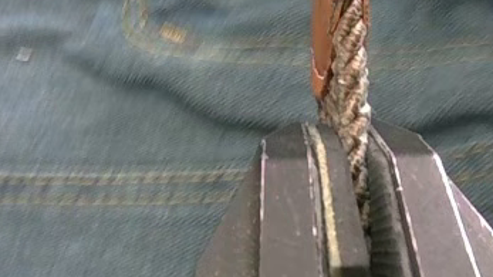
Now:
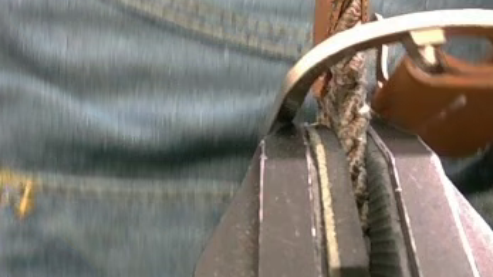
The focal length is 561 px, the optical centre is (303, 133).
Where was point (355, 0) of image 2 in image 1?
on the gripper
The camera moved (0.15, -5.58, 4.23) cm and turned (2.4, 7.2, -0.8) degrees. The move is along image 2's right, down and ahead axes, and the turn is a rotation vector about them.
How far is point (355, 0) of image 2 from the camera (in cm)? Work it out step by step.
In image 1: it moves with the camera, so can't triangulate
Depth by eye ≈ 9.1 cm
